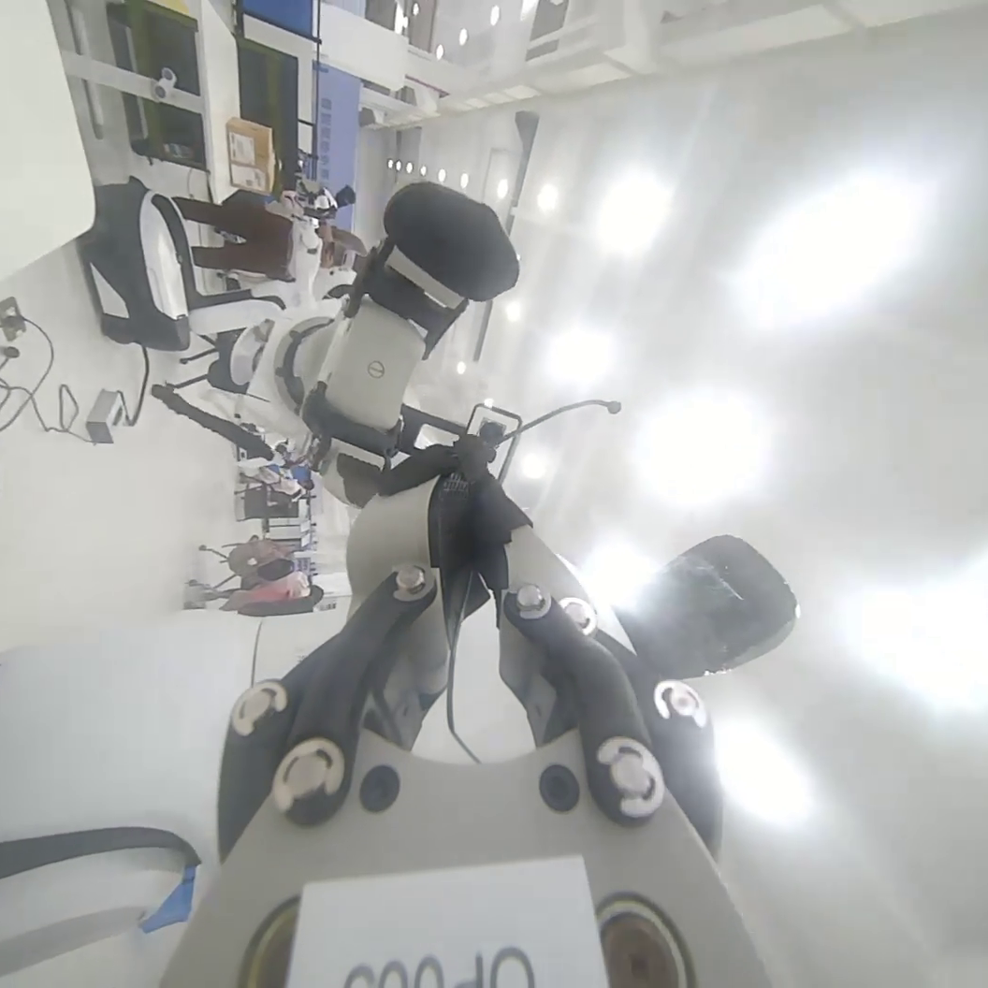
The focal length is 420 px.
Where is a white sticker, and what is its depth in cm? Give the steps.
Position in the image: (517, 924)
Edges: (298, 922), (595, 922)
Size in pixels = 595 - 298 = 297 px
Physical size ≈ 3.4 cm
Distance from the camera = focal length × physical size / size in pixels = 420 × 3.4 / 297 = 4.8 cm
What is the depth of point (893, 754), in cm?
312.6
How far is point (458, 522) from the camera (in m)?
0.115
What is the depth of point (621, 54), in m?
4.151
